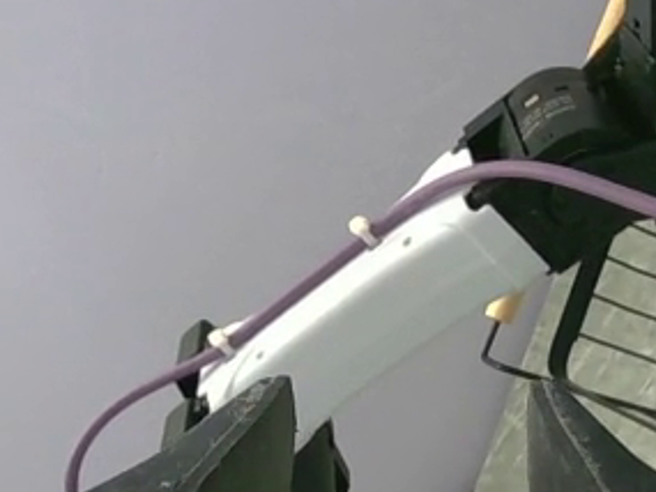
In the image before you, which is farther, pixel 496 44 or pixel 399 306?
pixel 496 44

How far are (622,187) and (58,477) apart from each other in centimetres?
68.6

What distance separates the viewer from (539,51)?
967 millimetres

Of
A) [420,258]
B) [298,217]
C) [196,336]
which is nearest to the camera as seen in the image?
[420,258]

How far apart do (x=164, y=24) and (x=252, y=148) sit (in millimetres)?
140

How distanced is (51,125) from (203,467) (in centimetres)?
80.9

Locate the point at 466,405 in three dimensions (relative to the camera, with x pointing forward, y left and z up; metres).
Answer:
(0.971, -0.151, -0.174)

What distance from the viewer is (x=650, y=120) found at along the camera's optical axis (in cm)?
37.1

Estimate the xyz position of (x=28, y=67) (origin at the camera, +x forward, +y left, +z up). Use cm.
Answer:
(85.7, 26.6, 16.0)

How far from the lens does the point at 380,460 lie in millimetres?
956

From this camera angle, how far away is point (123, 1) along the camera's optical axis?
0.87m

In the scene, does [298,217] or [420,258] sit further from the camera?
[298,217]

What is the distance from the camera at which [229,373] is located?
1.481ft

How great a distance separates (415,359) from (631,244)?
0.27 meters

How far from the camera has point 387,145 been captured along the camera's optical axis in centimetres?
93.6

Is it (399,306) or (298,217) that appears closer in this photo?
(399,306)

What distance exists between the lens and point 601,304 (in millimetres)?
823

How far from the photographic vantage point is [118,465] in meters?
0.90

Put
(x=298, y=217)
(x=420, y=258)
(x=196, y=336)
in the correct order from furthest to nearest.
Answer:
1. (x=298, y=217)
2. (x=196, y=336)
3. (x=420, y=258)

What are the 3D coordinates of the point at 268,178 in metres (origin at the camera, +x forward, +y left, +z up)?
(0.910, 0.057, 0.066)

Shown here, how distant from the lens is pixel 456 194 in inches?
15.72

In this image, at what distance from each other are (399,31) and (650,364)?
427mm

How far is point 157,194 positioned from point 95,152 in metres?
0.07
